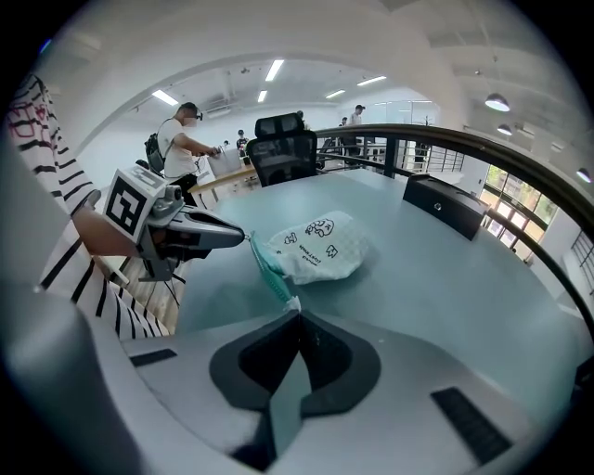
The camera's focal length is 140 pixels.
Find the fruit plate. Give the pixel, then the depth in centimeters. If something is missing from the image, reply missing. missing
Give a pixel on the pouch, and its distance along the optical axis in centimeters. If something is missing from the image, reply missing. (x=323, y=244), 22cm
